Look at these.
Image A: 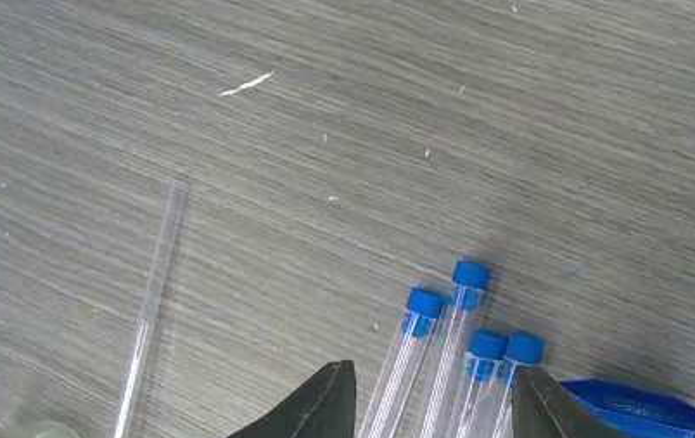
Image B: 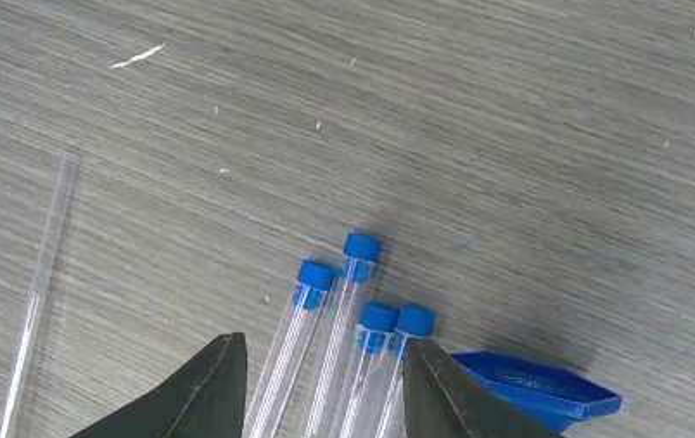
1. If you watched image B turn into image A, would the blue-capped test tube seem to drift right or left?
Right.
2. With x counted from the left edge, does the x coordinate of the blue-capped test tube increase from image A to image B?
No.
